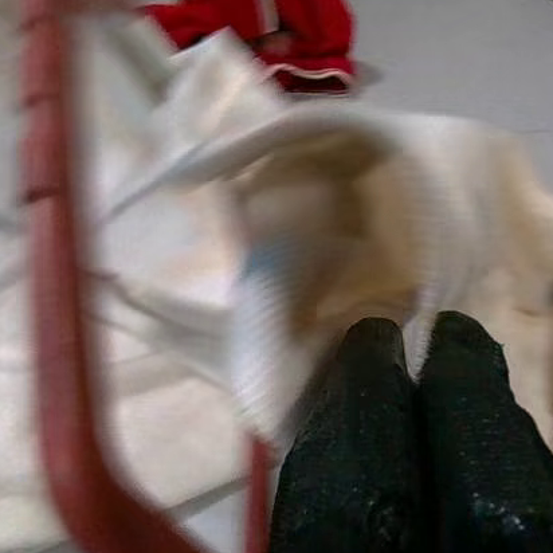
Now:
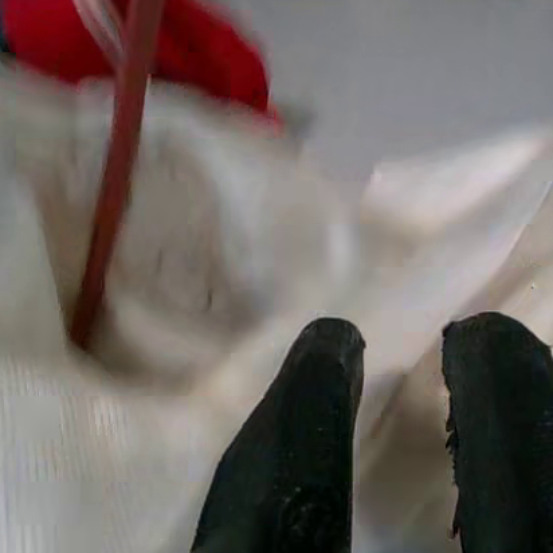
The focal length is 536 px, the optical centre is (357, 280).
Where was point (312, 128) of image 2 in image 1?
[376, 77]
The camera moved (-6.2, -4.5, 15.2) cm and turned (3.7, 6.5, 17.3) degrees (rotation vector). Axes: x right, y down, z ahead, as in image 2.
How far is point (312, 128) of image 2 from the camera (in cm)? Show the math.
Same point in image 1: (376, 77)
Lens distortion: small
With the camera's turn undone = (376, 77) rotated by (-3.7, -6.5, -17.3) degrees = (261, 126)
Parallax in x = 261 - 312 = -51 px
Pixels from centre = 261 - 357 = -96 px
Depth = (focal length · move right - pixels from centre · move ahead) / parallax = (536 · (-6.2) - (-96) · 15.2) / (-51) = (-3323.2 - (-1459.2)) / (-51) = -1864 / (-51) = 36.5 cm
